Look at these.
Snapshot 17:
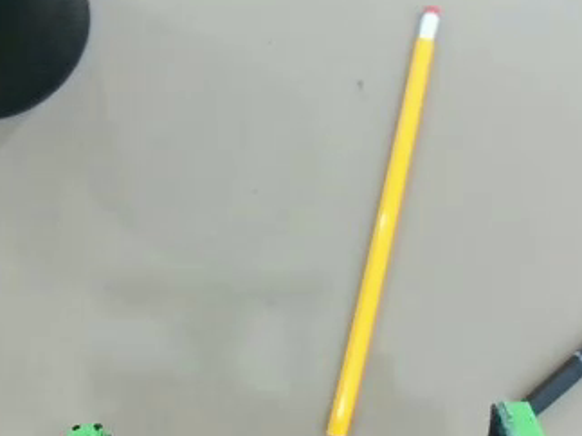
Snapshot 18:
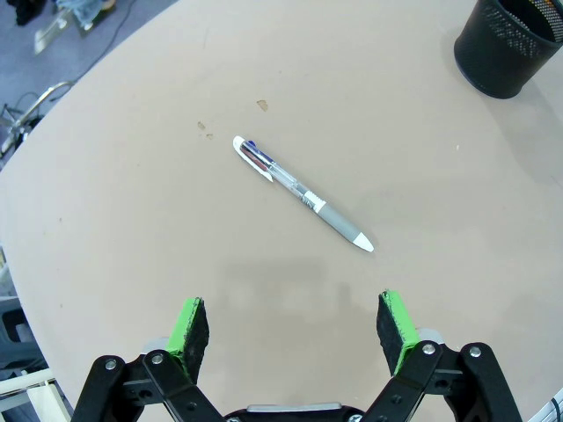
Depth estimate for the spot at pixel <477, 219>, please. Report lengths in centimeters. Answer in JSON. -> {"estimate_cm": 22.8}
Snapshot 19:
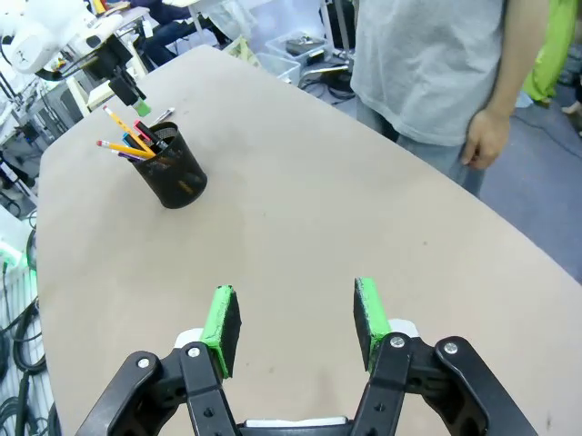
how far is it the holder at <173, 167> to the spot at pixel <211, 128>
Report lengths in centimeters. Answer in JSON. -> {"estimate_cm": 17.6}
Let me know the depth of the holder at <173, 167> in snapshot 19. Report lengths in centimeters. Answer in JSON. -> {"estimate_cm": 41.0}
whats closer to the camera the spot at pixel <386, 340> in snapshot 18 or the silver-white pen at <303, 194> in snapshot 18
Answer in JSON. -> {"estimate": "spot at pixel <386, 340> in snapshot 18"}
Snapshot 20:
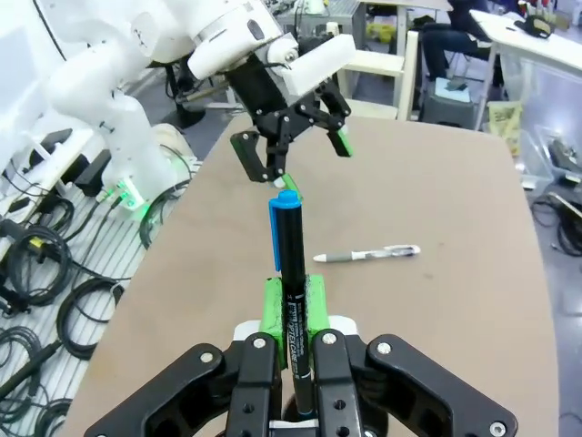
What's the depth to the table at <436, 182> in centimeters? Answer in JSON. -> {"estimate_cm": 50.1}
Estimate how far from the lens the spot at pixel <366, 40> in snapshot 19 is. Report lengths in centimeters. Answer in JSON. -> {"estimate_cm": 53.7}
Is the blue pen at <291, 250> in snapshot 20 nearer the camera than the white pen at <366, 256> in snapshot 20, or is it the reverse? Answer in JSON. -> {"estimate": "blue pen"}
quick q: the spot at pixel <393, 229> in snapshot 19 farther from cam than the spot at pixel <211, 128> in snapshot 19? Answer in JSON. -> {"estimate": false}
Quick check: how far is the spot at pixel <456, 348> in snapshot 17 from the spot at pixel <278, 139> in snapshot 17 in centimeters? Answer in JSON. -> {"estimate_cm": 11.0}
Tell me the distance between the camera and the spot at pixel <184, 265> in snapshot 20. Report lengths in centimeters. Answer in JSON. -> {"estimate_cm": 44.4}
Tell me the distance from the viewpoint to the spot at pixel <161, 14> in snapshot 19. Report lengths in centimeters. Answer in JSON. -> {"estimate_cm": 209.8}
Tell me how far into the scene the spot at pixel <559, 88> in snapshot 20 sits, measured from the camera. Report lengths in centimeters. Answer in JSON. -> {"estimate_cm": 217.6}
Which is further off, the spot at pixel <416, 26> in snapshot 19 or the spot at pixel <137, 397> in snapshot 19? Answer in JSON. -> {"estimate": "spot at pixel <416, 26> in snapshot 19"}
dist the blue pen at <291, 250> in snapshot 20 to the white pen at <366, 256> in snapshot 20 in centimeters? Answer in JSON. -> {"estimate_cm": 30.3}
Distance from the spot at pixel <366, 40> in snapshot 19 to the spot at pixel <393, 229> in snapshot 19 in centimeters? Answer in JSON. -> {"estimate_cm": 39.3}
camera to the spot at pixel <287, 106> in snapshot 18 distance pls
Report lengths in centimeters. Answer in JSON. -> {"estimate_cm": 26.1}
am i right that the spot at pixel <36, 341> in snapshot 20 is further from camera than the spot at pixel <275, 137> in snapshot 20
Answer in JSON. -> {"estimate": true}
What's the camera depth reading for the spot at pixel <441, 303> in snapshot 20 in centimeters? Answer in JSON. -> {"estimate_cm": 36.7}
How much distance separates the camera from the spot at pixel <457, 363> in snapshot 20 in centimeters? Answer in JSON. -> {"estimate_cm": 31.6}
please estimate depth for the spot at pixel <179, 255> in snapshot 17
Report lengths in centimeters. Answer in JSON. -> {"estimate_cm": 24.5}
